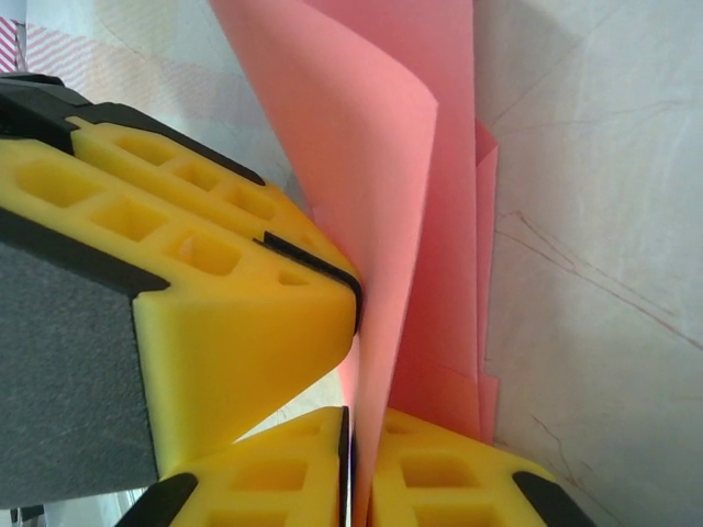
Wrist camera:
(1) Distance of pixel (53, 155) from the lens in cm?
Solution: 6.8
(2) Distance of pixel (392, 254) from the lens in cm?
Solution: 7.6
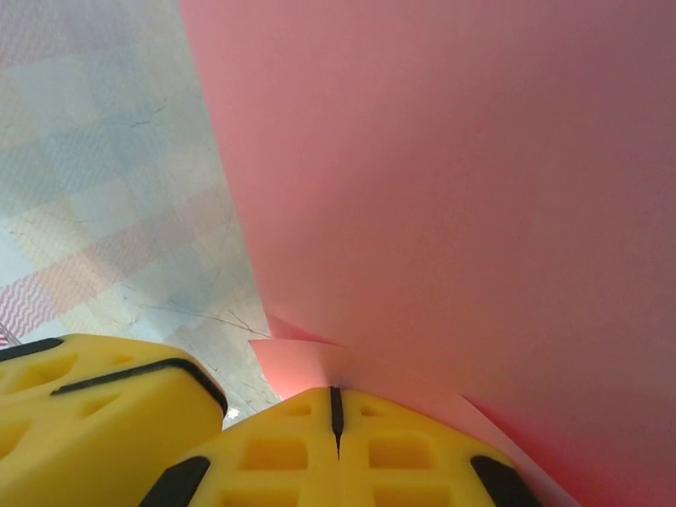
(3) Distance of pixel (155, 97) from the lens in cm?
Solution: 8.0
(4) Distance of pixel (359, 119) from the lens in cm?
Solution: 5.5
